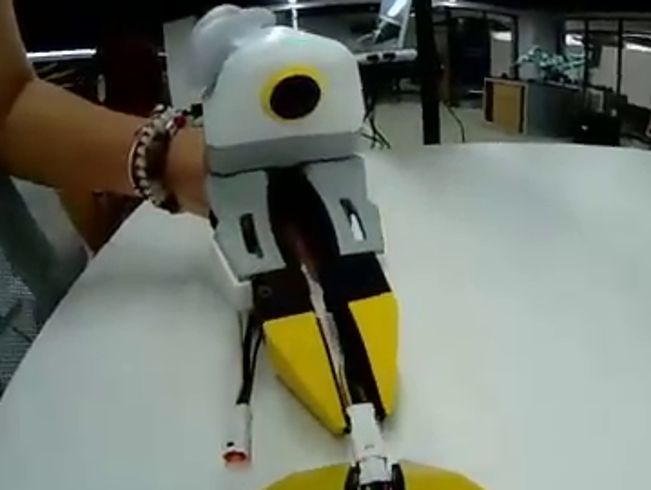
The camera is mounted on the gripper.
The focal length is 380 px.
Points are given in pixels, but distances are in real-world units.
the spot at pixel <419, 77>–the spot at pixel <641, 316> distance:
0.57 m
farthest of the spot at pixel <367, 17> and the spot at pixel <570, 68>:
The spot at pixel <367, 17>
the spot at pixel <561, 77> distance from lens:
4.25 m
